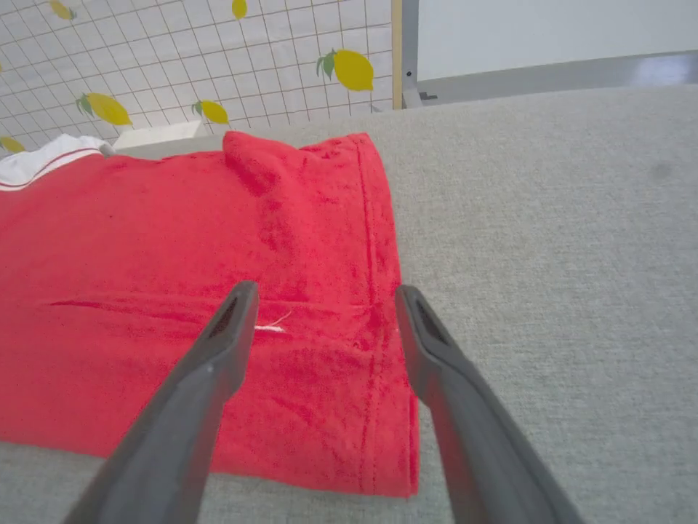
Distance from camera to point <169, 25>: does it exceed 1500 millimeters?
No
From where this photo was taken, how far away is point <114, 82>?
754 millimeters
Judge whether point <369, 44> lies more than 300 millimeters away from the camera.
Yes
